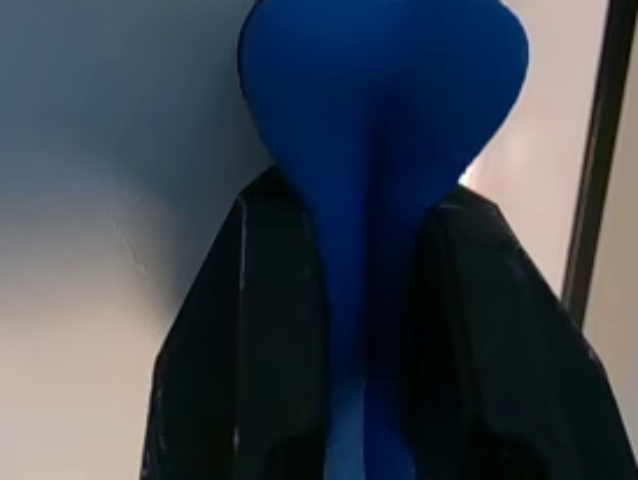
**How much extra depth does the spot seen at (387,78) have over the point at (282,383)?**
roughly 1.1in

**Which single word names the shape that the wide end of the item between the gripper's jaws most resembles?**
Heart

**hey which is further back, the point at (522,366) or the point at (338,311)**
the point at (338,311)

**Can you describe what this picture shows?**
Two black gripper jaws hold a smooth blue object with a wide, rounded end and a narrow stem, in front of a pale, shiny surface with a dark strip on the right.

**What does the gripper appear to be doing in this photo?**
Holding a blue object

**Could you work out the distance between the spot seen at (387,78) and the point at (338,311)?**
roughly 1.1in

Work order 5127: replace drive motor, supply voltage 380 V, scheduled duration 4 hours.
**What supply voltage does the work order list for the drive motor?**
The work order lists a supply voltage of 380 V.

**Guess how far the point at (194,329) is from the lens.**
roughly 3.6in

